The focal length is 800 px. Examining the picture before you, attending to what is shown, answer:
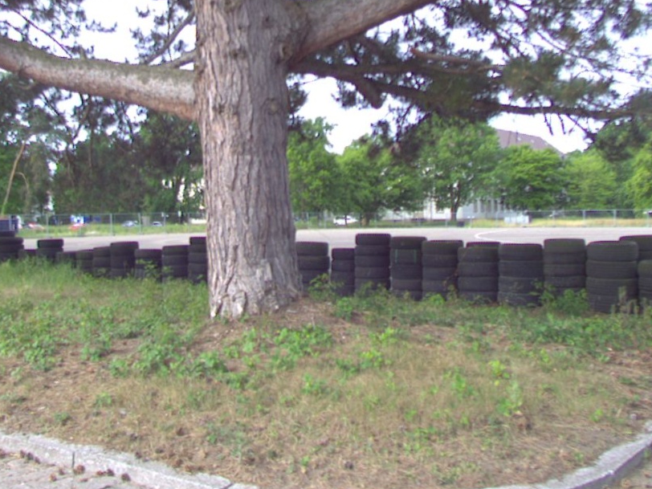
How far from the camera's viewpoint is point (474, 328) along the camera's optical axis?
8477 millimetres

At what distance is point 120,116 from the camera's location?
1401 centimetres

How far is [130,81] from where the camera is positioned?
30.6 ft

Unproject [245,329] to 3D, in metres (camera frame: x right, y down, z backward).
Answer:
(-0.75, 0.75, -7.31)

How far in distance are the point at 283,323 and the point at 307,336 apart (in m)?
0.57

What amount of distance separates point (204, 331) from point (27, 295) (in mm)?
6325

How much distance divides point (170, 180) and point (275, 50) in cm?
778

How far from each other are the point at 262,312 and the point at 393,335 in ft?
4.03

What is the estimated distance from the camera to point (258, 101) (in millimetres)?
7680

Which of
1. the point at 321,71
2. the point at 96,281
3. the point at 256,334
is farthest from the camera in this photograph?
the point at 96,281

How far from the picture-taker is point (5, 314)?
10.0 meters

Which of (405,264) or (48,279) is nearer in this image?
(405,264)

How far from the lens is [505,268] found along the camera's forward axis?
12.5 meters

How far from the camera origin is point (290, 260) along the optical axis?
7.94m

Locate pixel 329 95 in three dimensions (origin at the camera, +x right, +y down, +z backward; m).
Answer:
(0.04, -2.41, -13.26)

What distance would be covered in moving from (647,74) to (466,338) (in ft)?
8.93

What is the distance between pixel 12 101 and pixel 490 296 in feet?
32.4

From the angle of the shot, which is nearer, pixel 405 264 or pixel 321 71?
pixel 321 71

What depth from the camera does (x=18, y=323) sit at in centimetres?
985

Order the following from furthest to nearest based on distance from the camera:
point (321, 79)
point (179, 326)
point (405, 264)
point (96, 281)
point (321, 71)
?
point (96, 281), point (405, 264), point (321, 79), point (321, 71), point (179, 326)

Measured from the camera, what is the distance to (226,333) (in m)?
7.29

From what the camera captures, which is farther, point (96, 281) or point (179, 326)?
point (96, 281)

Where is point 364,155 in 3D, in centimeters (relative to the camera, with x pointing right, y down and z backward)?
(61, -145, -1350)
